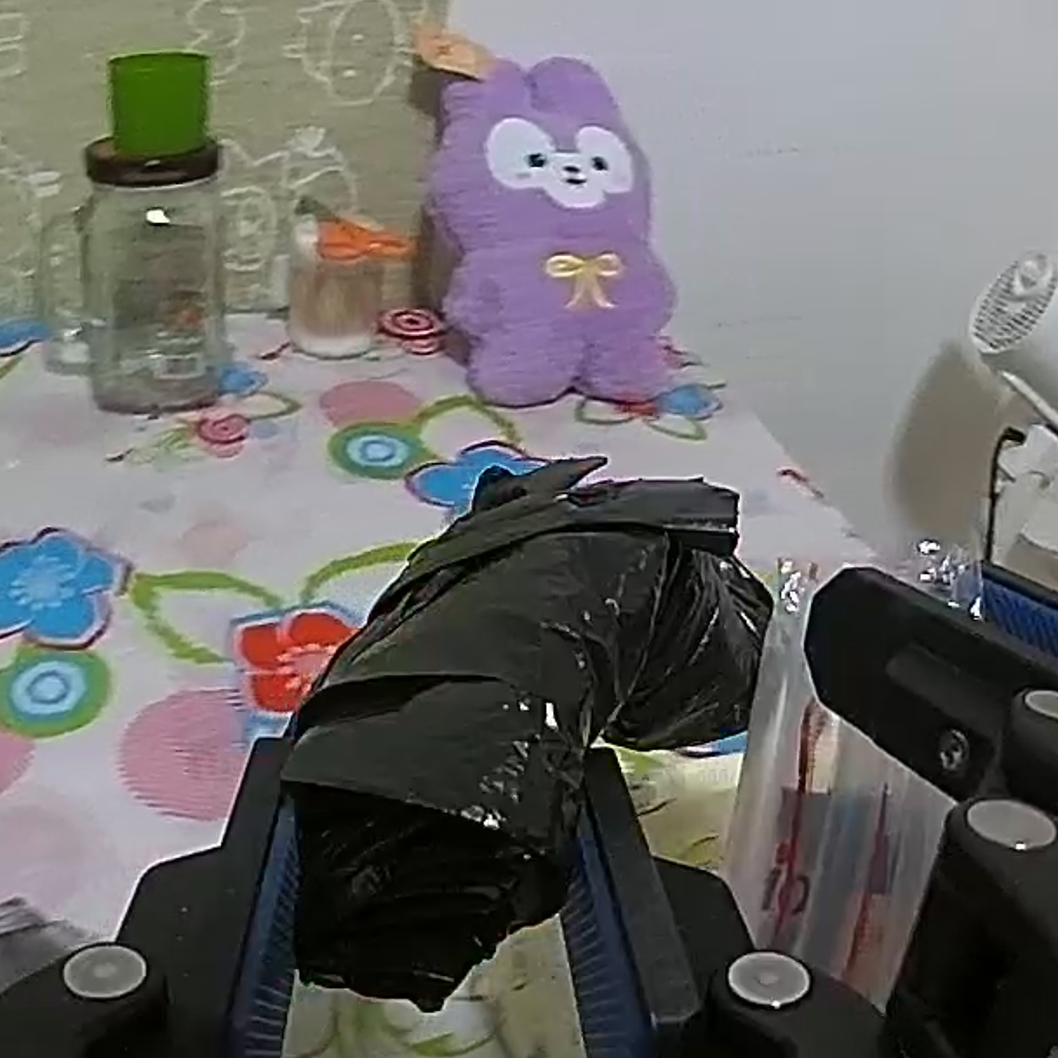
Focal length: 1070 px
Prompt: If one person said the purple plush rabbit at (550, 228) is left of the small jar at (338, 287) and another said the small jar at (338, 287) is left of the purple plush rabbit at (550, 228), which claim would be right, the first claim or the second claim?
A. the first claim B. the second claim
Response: B

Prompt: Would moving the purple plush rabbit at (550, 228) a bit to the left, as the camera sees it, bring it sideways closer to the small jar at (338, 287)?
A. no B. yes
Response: B

